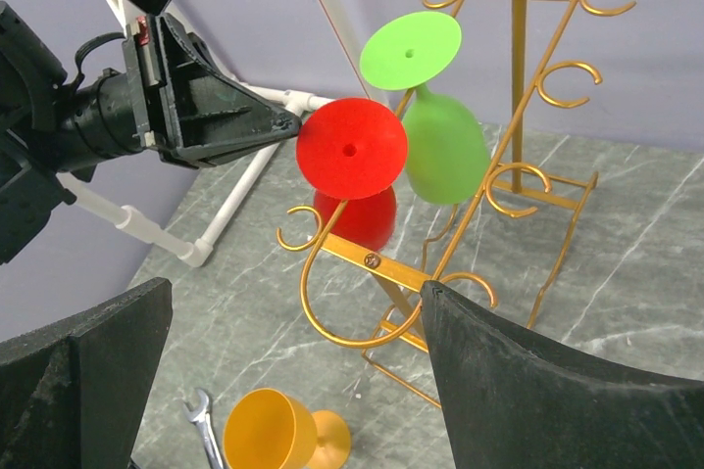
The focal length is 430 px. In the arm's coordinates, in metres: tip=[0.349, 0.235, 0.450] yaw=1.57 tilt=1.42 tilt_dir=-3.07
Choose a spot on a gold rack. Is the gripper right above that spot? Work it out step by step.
Gold rack: pixel (396, 276)
Going straight down, the gripper lands at: (372, 348)
Offset right in the image ≈ 0.012 m
Offset up in the image ≈ 0.045 m
Image right, in the arm's axes = (cos(yaw), sin(yaw)) = (cos(1.57), sin(1.57)) = (0.001, 1.000)
Image up, in the arm's axes = (-sin(yaw), cos(yaw)) = (-1.000, 0.001)
Move = offset right × image right + offset up × image up = 0.012 × (0.001, 1.000) + 0.045 × (-1.000, 0.001) = (-0.045, 0.012) m
Goal = tip + move = (0.349, 0.235) + (-0.045, 0.012) = (0.304, 0.247) m
Distance to move = √((-0.045)² + 0.012²) = 0.047 m
Lined up (within 0.02 m)? 0.047 ≥ 0.02, so no
